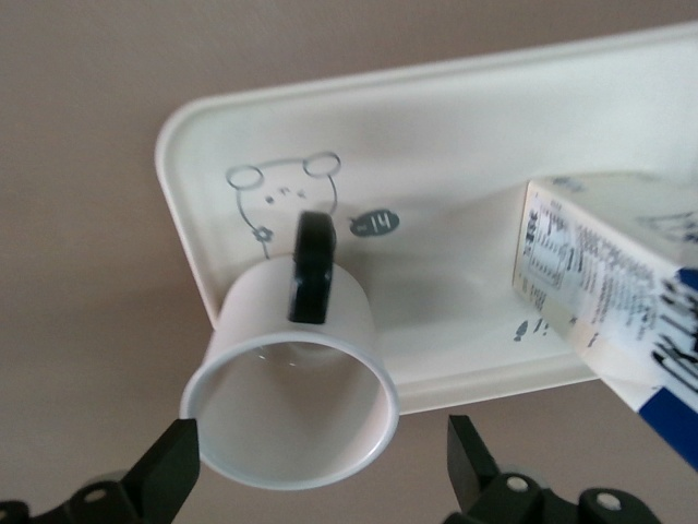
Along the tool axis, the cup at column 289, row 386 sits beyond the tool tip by 3 inches.
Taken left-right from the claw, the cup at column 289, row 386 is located 1 inch left.
